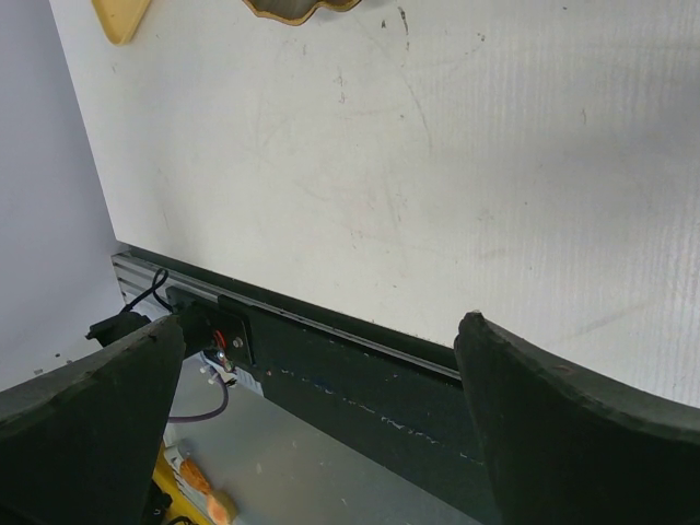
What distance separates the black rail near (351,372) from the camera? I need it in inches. Roughly 18.2 inches
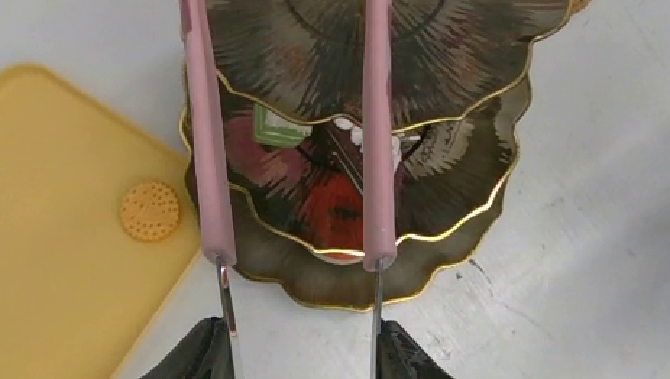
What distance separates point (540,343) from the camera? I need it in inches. Roughly 19.1 inches
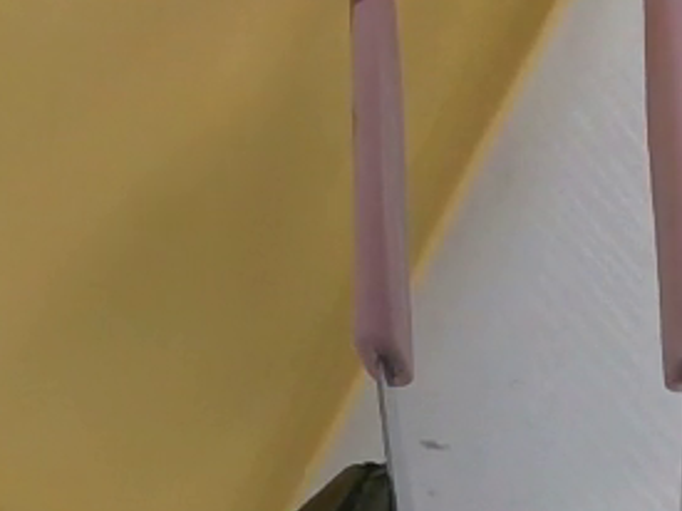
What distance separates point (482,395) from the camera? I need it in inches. Roughly 11.0 inches
